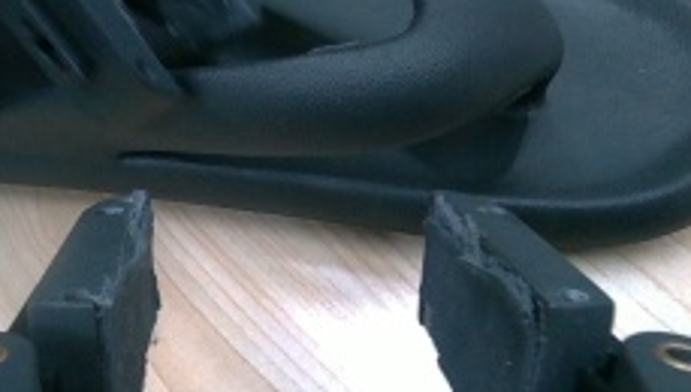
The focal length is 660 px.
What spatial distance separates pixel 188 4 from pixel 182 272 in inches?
2.99

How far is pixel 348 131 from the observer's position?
0.151 m

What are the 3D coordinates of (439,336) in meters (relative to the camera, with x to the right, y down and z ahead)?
(0.013, 0.021, 0.101)

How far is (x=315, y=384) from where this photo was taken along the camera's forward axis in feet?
0.554

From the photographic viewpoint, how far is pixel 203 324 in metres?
0.179

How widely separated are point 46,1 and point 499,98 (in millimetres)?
104

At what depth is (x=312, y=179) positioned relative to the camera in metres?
0.181

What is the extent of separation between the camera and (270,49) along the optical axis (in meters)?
0.165

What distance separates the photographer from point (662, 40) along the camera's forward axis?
205 millimetres

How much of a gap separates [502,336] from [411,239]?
10.5cm

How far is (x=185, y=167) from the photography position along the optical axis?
7.20 inches

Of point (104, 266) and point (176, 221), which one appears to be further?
point (176, 221)

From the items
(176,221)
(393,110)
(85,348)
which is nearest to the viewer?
(85,348)

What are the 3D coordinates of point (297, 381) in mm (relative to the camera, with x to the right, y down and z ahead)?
(-13, 48, 170)

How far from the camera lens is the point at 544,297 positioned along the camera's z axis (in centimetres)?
7.6

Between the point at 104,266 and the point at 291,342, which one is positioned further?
the point at 291,342

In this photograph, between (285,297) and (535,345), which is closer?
(535,345)

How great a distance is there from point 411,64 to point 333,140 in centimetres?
2.4

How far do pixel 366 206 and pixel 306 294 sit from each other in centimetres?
2.9

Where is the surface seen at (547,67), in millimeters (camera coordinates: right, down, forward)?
(49, -32, 173)

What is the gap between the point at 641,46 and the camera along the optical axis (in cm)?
20.5

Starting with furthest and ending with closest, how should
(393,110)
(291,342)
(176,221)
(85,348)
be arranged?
(176,221) → (291,342) → (393,110) → (85,348)
